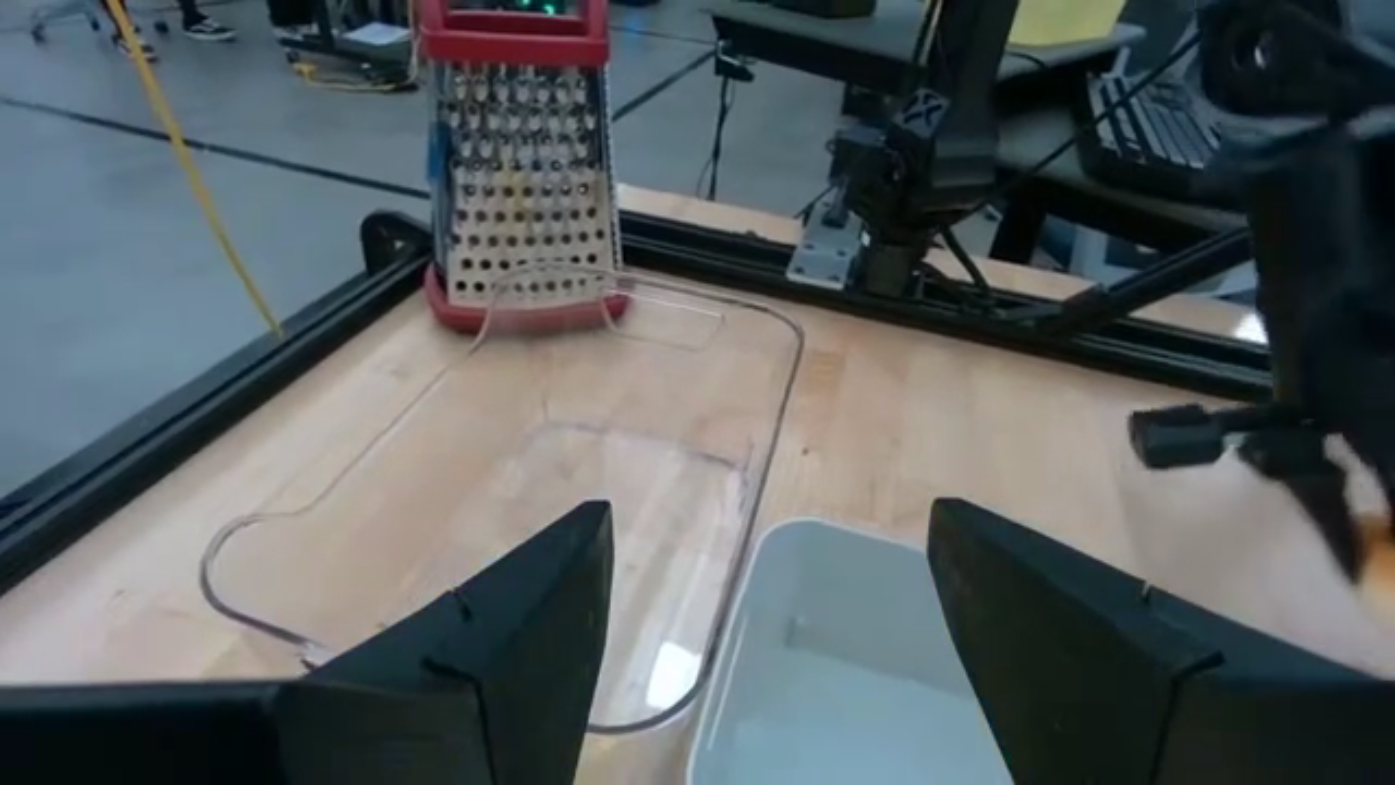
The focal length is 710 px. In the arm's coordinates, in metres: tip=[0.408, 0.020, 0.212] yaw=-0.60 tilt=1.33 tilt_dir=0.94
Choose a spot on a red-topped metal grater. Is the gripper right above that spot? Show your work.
Red-topped metal grater: at (517, 162)
Spot straight below the gripper: below the picture
Error right in the picture: about -0.124 m
Error up in the picture: about 0.387 m
Picture right, in the arm's axes = (cos(yaw), sin(yaw)) = (cos(-0.60), sin(-0.60)) = (0.825, -0.565)
Picture up, in the arm's axes = (-sin(yaw), cos(yaw)) = (0.565, 0.825)
Move = error right * picture right + error up * picture up = -0.124 * (0.825, -0.565) + 0.387 * (0.565, 0.825) = (0.116, 0.389) m
Goal = tip + move = (0.408, 0.020) + (0.116, 0.389) = (0.524, 0.409) m
Length of the move = sqrt(0.116^2 + 0.389^2) = 0.406 m
Lined up (within 0.02 m)? 0.406 >= 0.02, so no
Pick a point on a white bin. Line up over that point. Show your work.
White bin: at (848, 653)
Spot straight below the gripper: below the picture
Error right in the picture: about 0.082 m
Error up in the picture: about 0.129 m
Picture right, in the arm's axes = (cos(yaw), sin(yaw)) = (cos(-0.60), sin(-0.60)) = (0.825, -0.565)
Picture up, in the arm's axes = (-sin(yaw), cos(yaw)) = (0.565, 0.825)
Move = error right * picture right + error up * picture up = 0.082 * (0.825, -0.565) + 0.129 * (0.565, 0.825) = (0.141, 0.060) m
Goal = tip + move = (0.408, 0.020) + (0.141, 0.060) = (0.549, 0.080) m
Length of the move = sqrt(0.141^2 + 0.060^2) = 0.153 m
Already lined up (within 0.02 m)? 0.153 >= 0.02, so no
